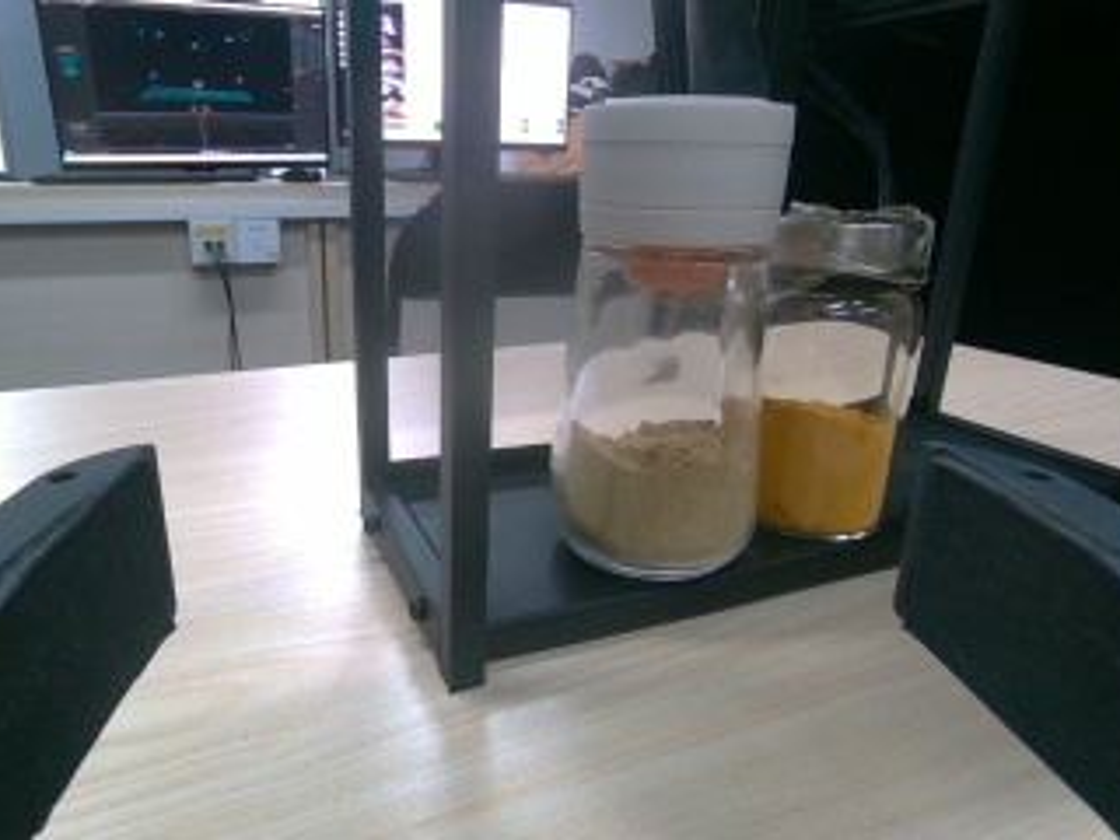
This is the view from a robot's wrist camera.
Prompt: Along its longest axis, how long is the spice jar near <684, 152>?
Response: Around 14.7 cm

Prompt: Which is nearer to us in this shot, the spice jar near <684, 152> or the rack near <505, 600>?
Response: The spice jar

Prompt: The spice jar near <684, 152>: how wide?
Response: Around 6.0 cm

